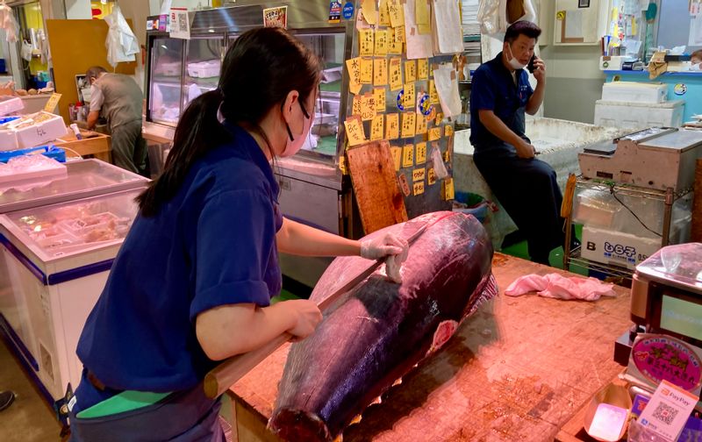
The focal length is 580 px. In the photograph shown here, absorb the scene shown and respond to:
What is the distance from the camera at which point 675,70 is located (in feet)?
21.5

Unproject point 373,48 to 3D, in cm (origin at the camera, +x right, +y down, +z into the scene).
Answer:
(13, -103, 351)

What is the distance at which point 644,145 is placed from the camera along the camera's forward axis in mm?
3182

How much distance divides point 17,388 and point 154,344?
276 centimetres

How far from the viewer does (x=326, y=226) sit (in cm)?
383

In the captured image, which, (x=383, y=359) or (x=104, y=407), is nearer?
(x=104, y=407)

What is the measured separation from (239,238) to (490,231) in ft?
12.7

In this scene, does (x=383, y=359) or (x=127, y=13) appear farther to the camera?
(x=127, y=13)

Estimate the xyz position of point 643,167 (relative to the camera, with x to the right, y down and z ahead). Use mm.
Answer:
(1595, -294, 3188)

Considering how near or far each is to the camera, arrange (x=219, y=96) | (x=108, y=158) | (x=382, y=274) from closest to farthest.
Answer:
(x=219, y=96) < (x=382, y=274) < (x=108, y=158)

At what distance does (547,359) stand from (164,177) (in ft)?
5.13

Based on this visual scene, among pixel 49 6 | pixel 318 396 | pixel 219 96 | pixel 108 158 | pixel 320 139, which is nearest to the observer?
pixel 219 96

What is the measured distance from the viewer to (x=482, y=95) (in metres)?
4.43

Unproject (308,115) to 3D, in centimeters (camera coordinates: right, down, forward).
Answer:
(-10, -26, 141)

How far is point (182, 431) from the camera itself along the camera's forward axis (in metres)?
1.44

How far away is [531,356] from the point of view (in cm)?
219

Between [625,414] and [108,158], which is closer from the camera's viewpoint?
[625,414]

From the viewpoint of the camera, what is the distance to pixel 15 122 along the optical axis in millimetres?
4547

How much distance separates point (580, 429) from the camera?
146cm

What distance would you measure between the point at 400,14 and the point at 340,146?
0.91 m

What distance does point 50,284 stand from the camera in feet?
8.79

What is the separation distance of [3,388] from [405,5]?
11.1ft

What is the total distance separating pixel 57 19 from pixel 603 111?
689 centimetres
